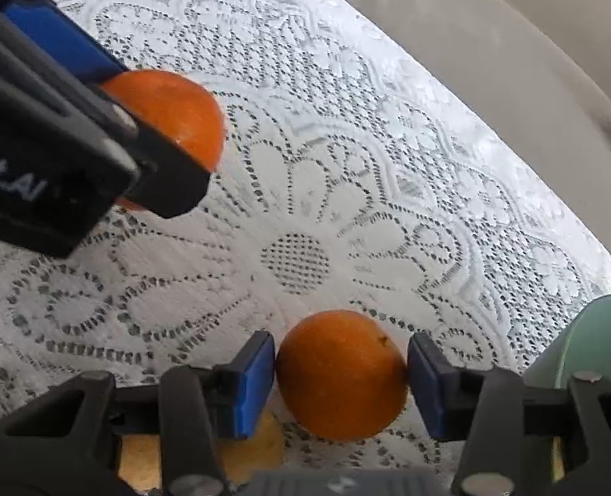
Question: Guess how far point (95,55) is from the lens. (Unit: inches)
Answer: The camera is 5.5 in from point (95,55).

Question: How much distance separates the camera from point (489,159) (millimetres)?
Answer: Approximately 371 mm.

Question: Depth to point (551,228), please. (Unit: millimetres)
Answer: 356 mm.

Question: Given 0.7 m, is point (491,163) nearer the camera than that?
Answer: Yes.

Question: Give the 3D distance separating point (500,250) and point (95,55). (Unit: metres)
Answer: The distance is about 0.257 m.

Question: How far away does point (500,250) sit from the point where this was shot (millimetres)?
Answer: Depth: 300 mm.

